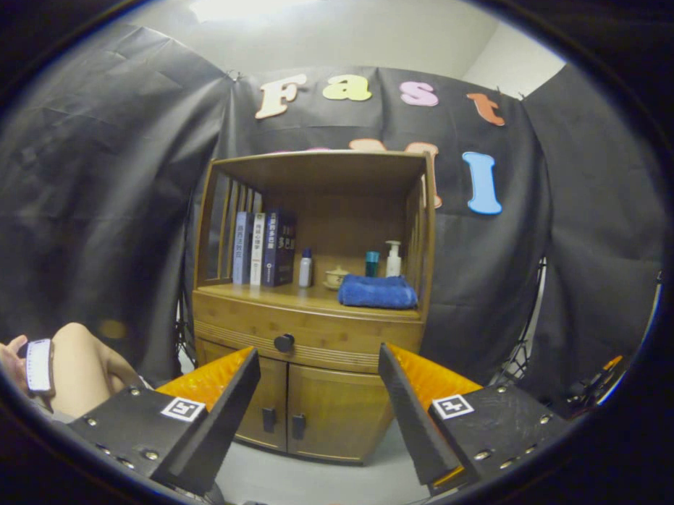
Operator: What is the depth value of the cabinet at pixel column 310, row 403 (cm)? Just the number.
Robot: 45.2
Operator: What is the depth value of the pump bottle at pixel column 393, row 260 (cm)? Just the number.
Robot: 71.9
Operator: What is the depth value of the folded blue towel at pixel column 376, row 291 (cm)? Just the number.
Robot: 50.5
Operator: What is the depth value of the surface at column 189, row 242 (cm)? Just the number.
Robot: 85.4
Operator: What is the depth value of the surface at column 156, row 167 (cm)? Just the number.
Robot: 64.4
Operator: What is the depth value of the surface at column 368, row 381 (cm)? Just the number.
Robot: 43.6
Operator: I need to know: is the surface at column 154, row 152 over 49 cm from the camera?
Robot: yes
